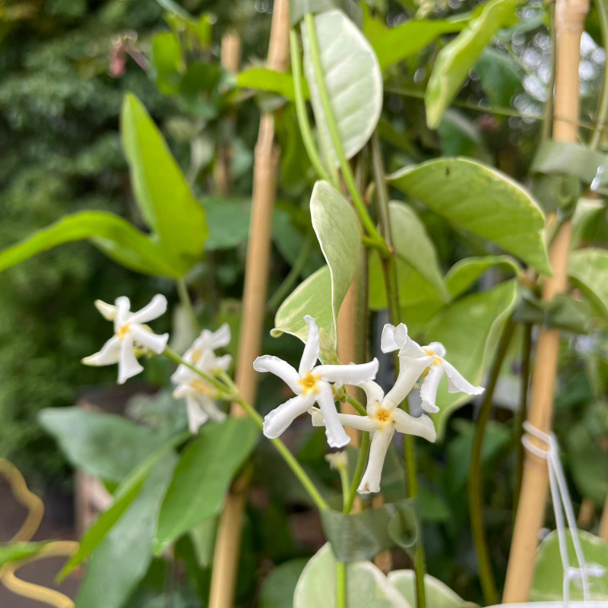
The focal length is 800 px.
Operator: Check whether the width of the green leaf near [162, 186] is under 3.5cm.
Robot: Yep
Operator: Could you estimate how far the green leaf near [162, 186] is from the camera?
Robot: Roughly 22.0cm.
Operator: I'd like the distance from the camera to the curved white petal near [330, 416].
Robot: 11.6cm from the camera.
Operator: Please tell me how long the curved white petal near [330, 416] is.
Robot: My estimate is 1.0cm.
